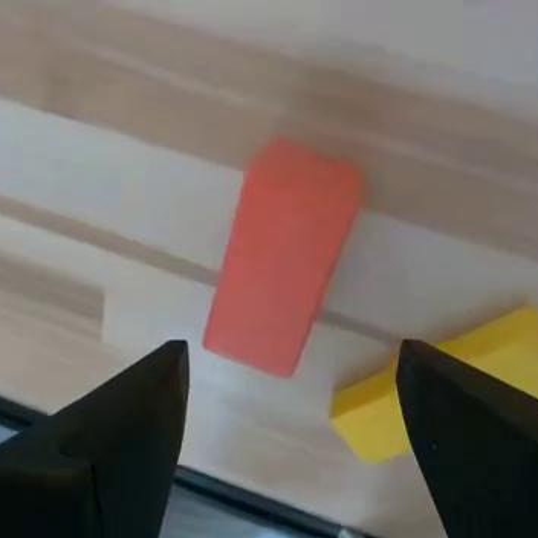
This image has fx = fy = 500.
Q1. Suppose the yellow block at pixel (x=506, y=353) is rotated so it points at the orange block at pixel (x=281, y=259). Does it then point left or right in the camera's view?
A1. left

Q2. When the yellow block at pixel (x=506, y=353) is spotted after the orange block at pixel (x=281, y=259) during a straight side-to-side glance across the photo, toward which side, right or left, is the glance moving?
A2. right

